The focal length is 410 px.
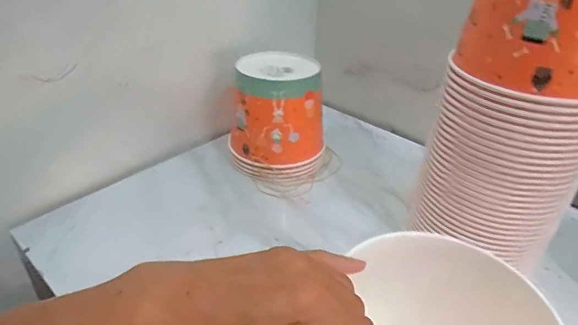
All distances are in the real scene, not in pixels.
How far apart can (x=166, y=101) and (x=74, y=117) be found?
16.0 cm

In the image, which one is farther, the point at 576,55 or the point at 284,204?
the point at 284,204

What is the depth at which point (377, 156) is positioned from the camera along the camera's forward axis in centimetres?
72.3

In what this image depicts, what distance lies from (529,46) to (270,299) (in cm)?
30.7

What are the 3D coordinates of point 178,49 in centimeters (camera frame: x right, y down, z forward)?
(-16.9, -17.3, 62.3)

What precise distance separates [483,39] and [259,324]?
0.326m

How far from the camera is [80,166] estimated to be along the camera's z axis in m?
0.576

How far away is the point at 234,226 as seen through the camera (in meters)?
0.551

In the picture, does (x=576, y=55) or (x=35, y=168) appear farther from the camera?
(x=35, y=168)

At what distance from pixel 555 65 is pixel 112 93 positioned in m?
0.509

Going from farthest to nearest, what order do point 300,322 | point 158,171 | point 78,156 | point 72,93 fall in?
1. point 158,171
2. point 78,156
3. point 72,93
4. point 300,322

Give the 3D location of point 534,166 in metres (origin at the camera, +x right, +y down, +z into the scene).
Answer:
(0.239, 0.004, 0.396)

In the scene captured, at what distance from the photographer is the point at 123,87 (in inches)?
22.16

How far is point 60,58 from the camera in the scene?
0.437 meters

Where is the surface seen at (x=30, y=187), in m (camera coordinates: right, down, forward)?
(-0.336, 0.033, 0.529)

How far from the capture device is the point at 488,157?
0.409m

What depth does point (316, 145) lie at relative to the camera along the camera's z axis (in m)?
0.647

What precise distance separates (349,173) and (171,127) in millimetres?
307

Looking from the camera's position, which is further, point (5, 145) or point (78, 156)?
point (78, 156)

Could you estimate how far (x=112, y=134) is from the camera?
0.594 meters

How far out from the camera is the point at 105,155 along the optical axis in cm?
60.6

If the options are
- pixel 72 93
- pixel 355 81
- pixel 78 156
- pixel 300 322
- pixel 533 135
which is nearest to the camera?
pixel 300 322
